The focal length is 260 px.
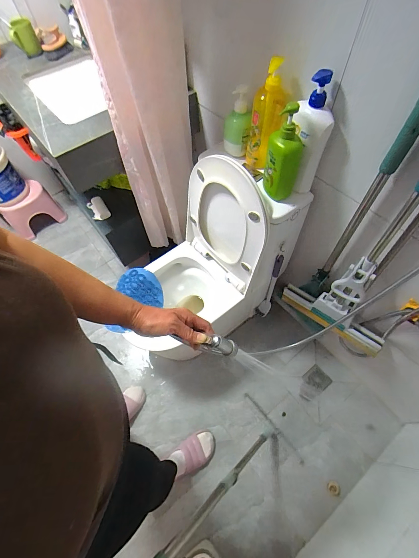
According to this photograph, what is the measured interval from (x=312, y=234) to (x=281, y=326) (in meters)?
0.697

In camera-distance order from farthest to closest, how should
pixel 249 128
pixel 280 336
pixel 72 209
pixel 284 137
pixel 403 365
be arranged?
pixel 72 209 > pixel 280 336 > pixel 403 365 > pixel 249 128 > pixel 284 137

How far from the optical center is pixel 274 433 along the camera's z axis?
1.139m

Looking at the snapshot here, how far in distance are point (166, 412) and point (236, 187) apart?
3.382 ft

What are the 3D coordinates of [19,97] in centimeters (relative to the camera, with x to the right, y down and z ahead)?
(-72.0, -69.1, 100.2)

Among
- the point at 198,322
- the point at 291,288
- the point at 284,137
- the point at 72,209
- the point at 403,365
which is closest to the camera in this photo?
the point at 198,322

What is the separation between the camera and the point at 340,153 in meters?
0.722

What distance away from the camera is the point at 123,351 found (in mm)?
1342

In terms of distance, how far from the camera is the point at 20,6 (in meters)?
1.195

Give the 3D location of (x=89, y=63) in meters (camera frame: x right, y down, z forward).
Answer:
(-0.511, -0.924, 1.129)

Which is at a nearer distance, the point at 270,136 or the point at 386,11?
the point at 386,11

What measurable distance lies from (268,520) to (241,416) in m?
0.368

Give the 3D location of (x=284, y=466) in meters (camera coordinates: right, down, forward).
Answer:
(0.323, 0.809, 1.137)

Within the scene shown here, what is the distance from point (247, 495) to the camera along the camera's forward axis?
105.1 centimetres

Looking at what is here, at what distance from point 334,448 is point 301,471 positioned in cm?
18.4

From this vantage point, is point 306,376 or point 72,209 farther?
point 72,209

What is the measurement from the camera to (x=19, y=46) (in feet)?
3.963

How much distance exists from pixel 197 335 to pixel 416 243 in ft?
1.943

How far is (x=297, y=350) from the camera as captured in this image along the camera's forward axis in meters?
1.323

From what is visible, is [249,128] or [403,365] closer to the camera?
[249,128]

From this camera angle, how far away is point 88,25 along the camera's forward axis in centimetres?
59.3

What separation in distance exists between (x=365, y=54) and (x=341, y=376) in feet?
4.066

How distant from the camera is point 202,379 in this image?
128.9 centimetres
